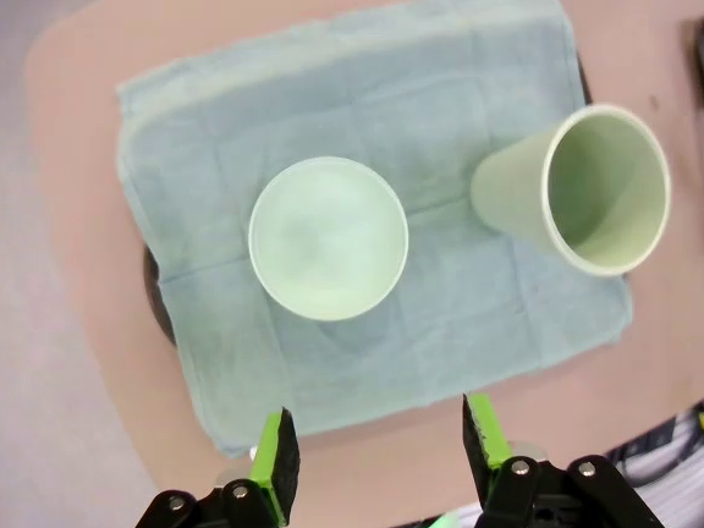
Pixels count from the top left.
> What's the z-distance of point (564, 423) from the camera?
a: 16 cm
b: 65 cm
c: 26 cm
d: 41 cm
d
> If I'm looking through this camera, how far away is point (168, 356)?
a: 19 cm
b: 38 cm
b
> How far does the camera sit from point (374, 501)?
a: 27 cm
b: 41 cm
b
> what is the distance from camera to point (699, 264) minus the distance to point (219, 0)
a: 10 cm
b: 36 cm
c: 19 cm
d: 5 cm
d
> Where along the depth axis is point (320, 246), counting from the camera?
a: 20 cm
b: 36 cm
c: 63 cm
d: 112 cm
b
